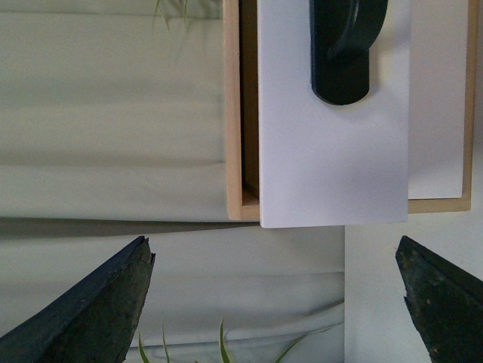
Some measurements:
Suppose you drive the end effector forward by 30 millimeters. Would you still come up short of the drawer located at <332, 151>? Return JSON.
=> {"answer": true}
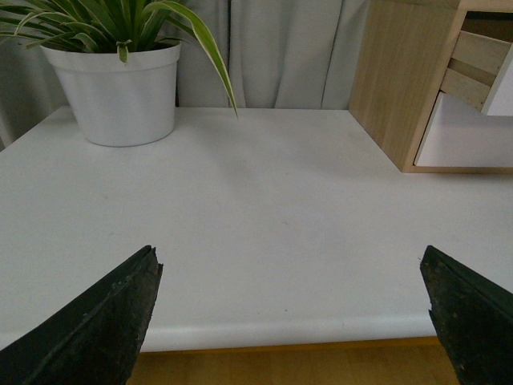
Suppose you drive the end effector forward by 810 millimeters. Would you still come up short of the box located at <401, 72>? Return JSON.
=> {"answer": false}
